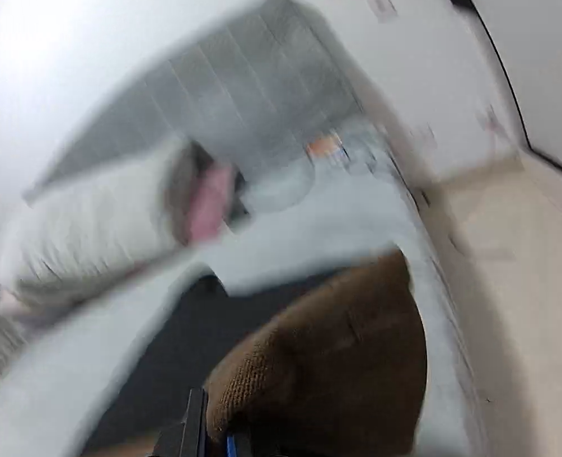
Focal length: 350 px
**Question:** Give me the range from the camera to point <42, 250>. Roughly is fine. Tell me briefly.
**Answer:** 108 cm or so.

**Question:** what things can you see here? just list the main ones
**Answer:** bed, headboard, pillow, brown cloth, dark garment, something pink, wall, floor

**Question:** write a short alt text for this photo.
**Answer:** a blurry, tilted view of a brown cloth held up over a bed with a dark garment on it.

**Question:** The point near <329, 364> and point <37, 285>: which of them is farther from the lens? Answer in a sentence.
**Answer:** I'd go with point <37, 285>.

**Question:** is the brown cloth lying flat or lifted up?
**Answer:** lifted up

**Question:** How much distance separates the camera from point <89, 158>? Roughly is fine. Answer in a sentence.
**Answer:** The camera is 162 cm from point <89, 158>.

